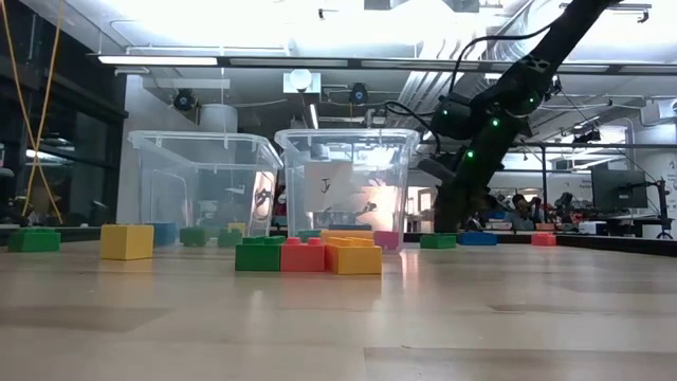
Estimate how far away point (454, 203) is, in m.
0.544
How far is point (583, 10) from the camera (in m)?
0.475
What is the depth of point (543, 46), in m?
0.503
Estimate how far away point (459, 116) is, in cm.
56.5
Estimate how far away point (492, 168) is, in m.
0.538
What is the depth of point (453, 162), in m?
0.566
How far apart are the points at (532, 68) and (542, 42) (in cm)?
4.2
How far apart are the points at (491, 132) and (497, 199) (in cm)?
11.6
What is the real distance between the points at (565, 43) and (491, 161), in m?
0.188
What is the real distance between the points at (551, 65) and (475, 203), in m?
0.230
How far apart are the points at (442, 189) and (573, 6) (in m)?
0.311
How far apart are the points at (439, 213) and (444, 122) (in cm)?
15.4
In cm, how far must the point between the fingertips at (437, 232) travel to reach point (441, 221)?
2.3
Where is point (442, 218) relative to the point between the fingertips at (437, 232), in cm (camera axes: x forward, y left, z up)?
-1.4, -0.5, 2.4
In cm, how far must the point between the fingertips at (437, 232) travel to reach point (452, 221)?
3.1
